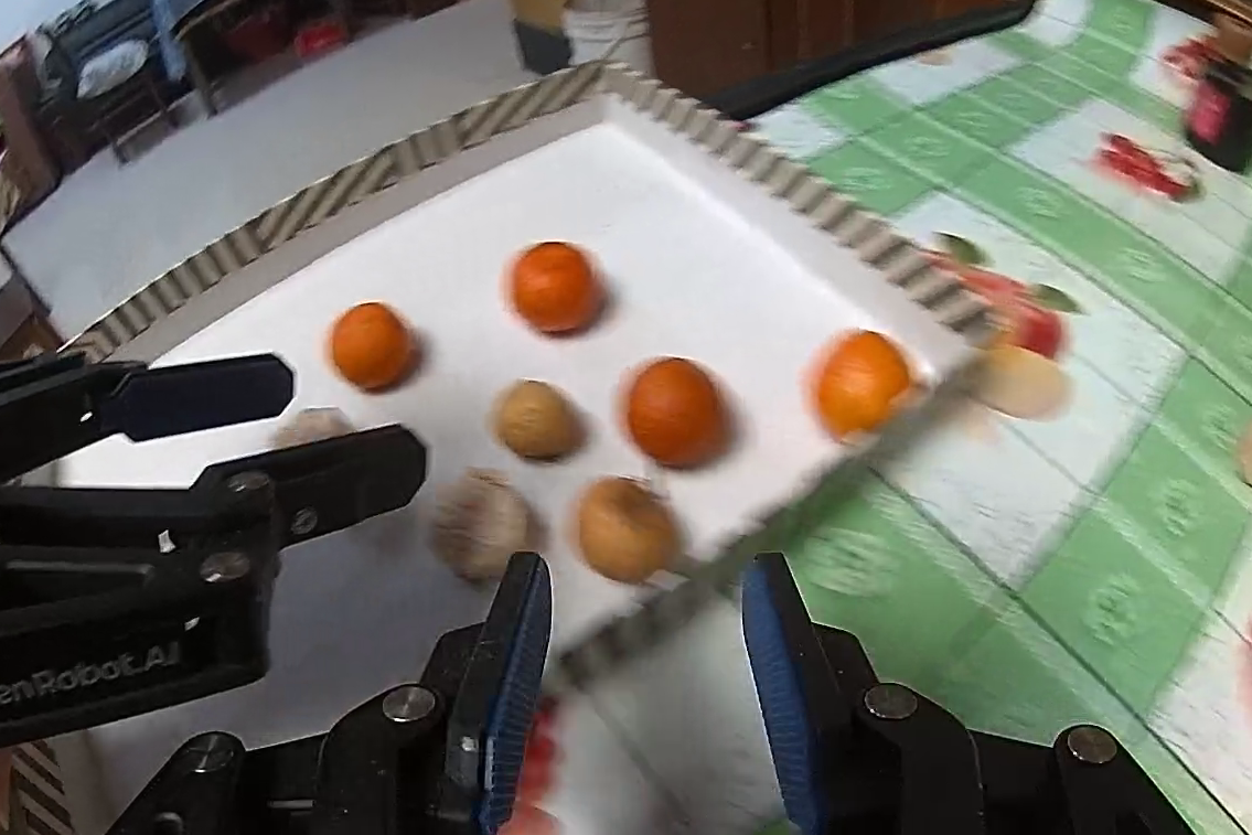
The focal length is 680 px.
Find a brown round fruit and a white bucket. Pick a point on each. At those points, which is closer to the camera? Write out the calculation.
Brown round fruit: pixel (627, 532), depth ≈ 16.8 cm
White bucket: pixel (608, 19), depth ≈ 162.4 cm
Compare the depths: 16.8 < 162.4
Closer: brown round fruit
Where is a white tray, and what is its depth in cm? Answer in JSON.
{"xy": [730, 263], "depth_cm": 25.1}
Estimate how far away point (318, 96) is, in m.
2.56
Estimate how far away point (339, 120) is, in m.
2.30
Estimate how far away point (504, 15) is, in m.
2.80
